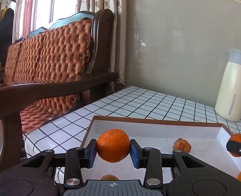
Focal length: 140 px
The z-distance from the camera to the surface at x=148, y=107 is 18.6 inches.
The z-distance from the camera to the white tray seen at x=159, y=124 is 11.3 inches.
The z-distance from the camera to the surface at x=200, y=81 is 22.2 inches.
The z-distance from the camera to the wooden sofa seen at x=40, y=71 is 31.1 inches.
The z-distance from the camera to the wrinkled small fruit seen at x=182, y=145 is 9.1 inches.
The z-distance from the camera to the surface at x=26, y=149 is 10.1 inches.
